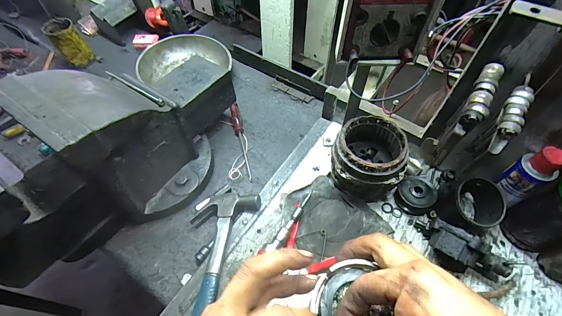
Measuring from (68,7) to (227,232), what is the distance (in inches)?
38.01

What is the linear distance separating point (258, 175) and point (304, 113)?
230mm

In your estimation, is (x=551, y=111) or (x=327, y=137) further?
(x=327, y=137)

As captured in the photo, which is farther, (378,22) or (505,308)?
(505,308)

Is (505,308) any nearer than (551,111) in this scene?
No

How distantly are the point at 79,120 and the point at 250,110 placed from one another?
0.437 metres

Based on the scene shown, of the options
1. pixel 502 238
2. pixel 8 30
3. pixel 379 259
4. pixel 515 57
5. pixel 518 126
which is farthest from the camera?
pixel 8 30

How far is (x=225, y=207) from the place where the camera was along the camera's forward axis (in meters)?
0.551

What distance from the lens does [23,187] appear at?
0.452 metres

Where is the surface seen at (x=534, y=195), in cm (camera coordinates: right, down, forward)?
(41.1, 6.1, 46.1)

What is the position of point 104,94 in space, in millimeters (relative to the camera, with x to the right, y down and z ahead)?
(-274, -99, 443)

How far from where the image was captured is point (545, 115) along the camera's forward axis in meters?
0.410

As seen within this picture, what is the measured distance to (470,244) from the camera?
43.4 centimetres

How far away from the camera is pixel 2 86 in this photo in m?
0.410

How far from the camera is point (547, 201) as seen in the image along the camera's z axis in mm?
445

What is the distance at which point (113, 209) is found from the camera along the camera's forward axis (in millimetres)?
523

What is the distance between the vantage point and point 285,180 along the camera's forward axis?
60.0 cm

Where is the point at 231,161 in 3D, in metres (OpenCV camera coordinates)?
(-0.114, 0.008, 0.661)

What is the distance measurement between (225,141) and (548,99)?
590mm

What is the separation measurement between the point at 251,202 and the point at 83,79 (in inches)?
13.89

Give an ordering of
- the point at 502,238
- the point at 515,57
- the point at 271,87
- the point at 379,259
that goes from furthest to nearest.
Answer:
1. the point at 271,87
2. the point at 502,238
3. the point at 515,57
4. the point at 379,259

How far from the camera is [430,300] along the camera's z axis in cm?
17.2

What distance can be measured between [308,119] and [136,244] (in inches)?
19.18
